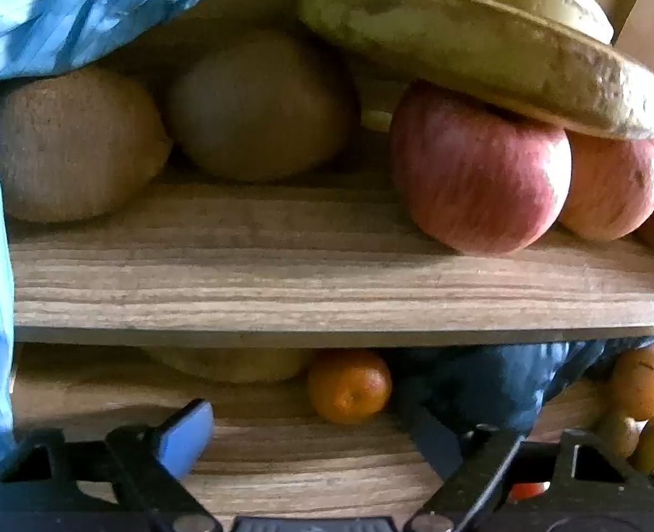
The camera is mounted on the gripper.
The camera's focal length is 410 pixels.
Is the spot at pixel [85, 387] nearer to the point the photo was taken from than the spot at pixel [507, 196]?
=> No
What distance is the spot at pixel [412, 479] from the camera at? Don't use digits.
=> Fifteen centimetres
distance camera the spot at pixel [461, 207]
Don't use digits.
=> Eleven centimetres
What distance is the spot at pixel [11, 442] from the camera at? Don't use digits.
=> Eleven centimetres
depth from camera for the spot at pixel [392, 239]
Don't use digits.
=> Thirteen centimetres
